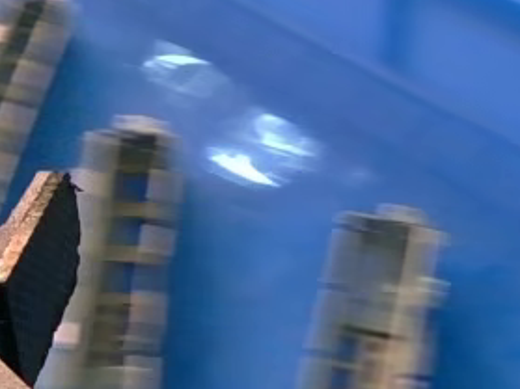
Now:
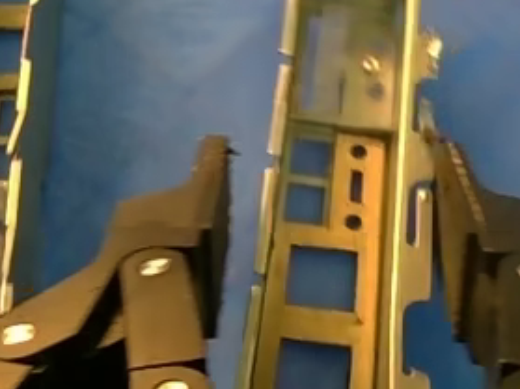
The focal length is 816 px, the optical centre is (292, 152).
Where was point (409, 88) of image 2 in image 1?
[402, 304]
